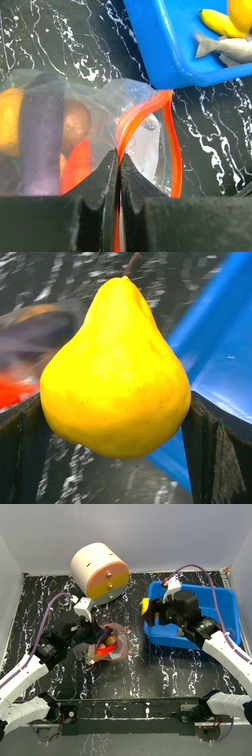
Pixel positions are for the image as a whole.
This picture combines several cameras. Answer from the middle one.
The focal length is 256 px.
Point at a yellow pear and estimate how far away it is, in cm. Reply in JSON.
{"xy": [115, 369], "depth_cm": 10.2}
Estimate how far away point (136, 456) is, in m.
0.108
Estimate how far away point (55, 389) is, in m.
0.108
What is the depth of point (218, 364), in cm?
35.5
